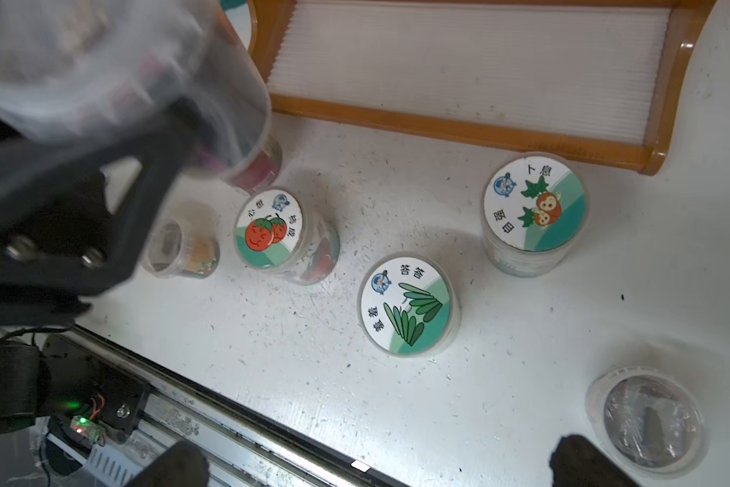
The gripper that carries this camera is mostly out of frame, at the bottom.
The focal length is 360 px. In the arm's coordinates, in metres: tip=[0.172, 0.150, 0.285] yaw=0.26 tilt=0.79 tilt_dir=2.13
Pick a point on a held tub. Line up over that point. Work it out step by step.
Held tub: pixel (95, 46)
Going straight down, the gripper lands at: (453, 395)
Error right in the picture ≈ -0.059 m
Error up in the picture ≈ 0.094 m
Picture right, in the arm's axes = (cos(yaw), sin(yaw)) = (cos(0.26), sin(0.26)) = (0.966, 0.257)
Picture up, in the arm's axes = (-sin(yaw), cos(yaw)) = (-0.257, 0.966)
Move = error right × picture right + error up × picture up = -0.059 × (0.966, 0.257) + 0.094 × (-0.257, 0.966) = (-0.081, 0.076) m
New position = tip + move = (0.172, 0.150) + (-0.081, 0.076) = (0.091, 0.226) m
Distance to move = √((-0.081)² + 0.076²) = 0.111 m
Lined up before the move (within 0.02 m)? 0.111 ≥ 0.02, so no
